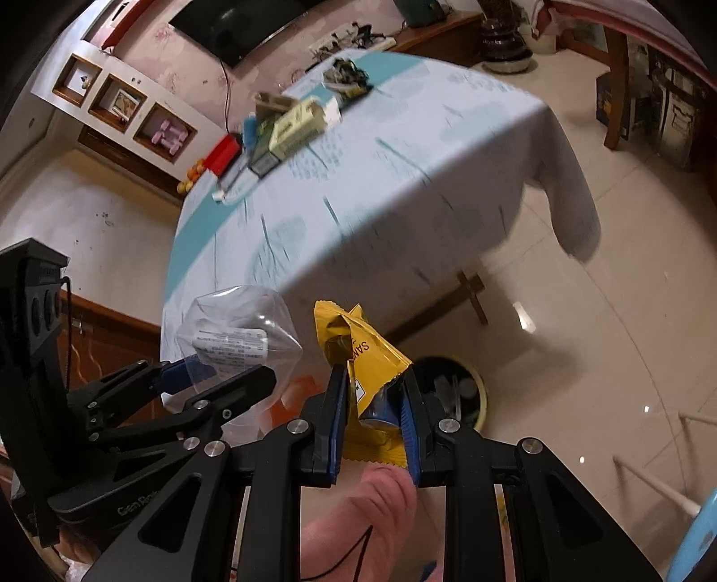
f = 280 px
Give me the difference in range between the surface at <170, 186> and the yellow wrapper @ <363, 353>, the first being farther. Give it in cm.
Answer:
~245.3 cm
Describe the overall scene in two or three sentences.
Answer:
Black gripper jaws hold a crumpled yellow wrapper, while another gripper at the left holds a clear plastic item with a white label. Behind them is a table covered with a patterned cloth and holding several small items, in a room with a shiny tiled floor. A dark screen hangs on the far wall, beside a white shelf unit with small cubbyholes.
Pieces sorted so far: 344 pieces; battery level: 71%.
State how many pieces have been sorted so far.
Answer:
344 pieces
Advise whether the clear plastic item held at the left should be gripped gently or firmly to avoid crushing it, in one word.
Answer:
Gently
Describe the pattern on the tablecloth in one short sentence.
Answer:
It is pale with teal bands and a print of soft leafy shapes and thin dark stems.
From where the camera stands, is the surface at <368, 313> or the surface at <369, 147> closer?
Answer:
the surface at <369, 147>
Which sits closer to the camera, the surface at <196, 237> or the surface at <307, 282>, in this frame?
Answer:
the surface at <307, 282>
